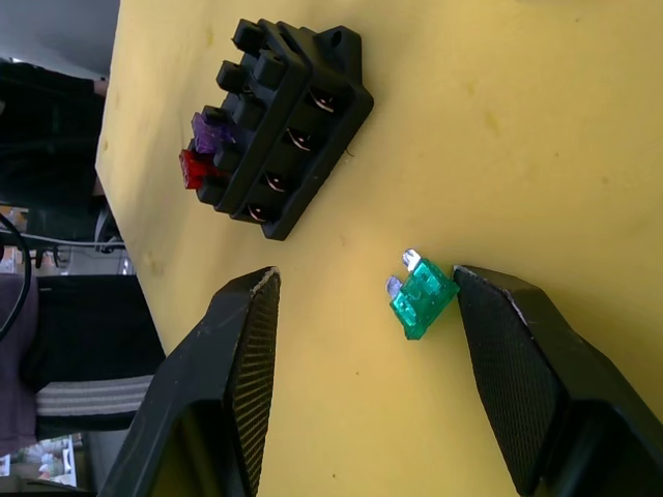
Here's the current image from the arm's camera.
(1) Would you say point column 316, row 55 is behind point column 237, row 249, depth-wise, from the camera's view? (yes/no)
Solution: No.
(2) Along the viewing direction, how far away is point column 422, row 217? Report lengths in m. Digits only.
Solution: 0.114
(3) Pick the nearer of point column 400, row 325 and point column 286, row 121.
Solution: point column 400, row 325
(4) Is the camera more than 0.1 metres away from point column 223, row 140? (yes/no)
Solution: Yes.
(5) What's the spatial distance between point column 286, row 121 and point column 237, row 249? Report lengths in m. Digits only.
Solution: 0.084
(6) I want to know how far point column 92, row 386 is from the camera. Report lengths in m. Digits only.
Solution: 0.621
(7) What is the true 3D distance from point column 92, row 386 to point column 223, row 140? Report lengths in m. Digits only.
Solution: 0.636
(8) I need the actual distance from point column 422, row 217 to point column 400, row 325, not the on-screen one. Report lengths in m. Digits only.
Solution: 0.032
